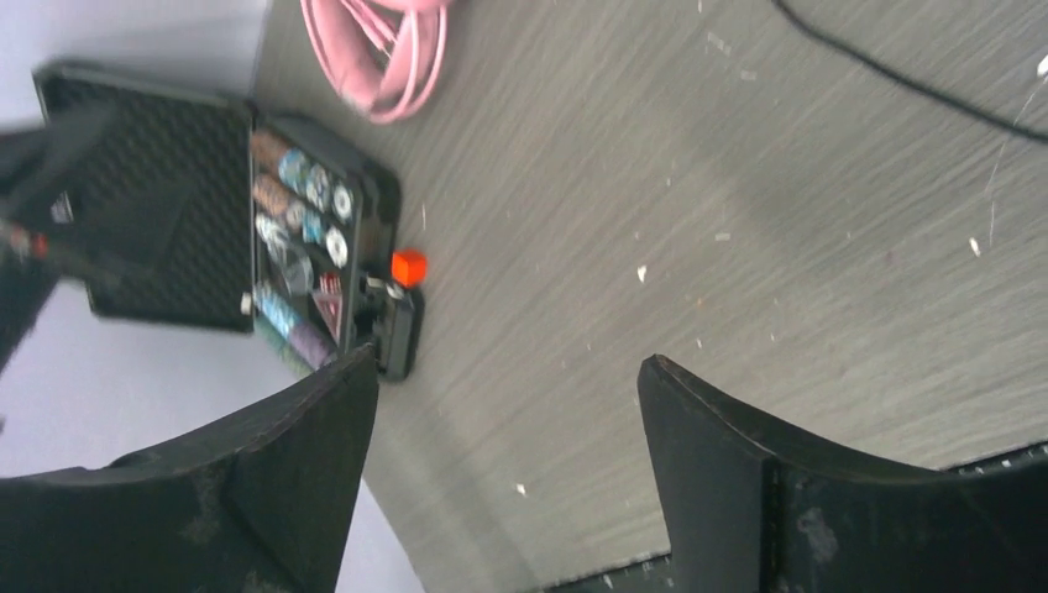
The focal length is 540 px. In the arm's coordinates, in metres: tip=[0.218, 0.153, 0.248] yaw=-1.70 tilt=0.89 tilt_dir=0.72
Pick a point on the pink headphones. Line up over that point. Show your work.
Pink headphones: pixel (391, 92)
Spot straight below the gripper: (783, 236)
Gap right in the picture ≈ -0.313 m
Gap up in the picture ≈ 0.086 m
Picture right, in the arm's axes = (cos(yaw), sin(yaw)) = (cos(-1.70), sin(-1.70)) = (-0.129, -0.992)
Picture up, in the arm's axes = (-sin(yaw), cos(yaw)) = (0.992, -0.129)
Move = gap right · picture right + gap up · picture up = -0.313 · (-0.129, -0.992) + 0.086 · (0.992, -0.129) = (0.126, 0.299) m
New position = tip + move = (0.218, 0.153) + (0.126, 0.299) = (0.344, 0.452) m
Distance to move = √(0.126² + 0.299²) = 0.324 m
Lined up to begin with (within 0.02 m)? 0.324 ≥ 0.02, so no
